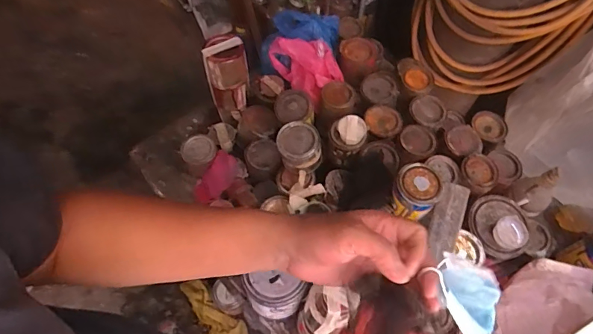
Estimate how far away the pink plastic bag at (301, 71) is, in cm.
85.7
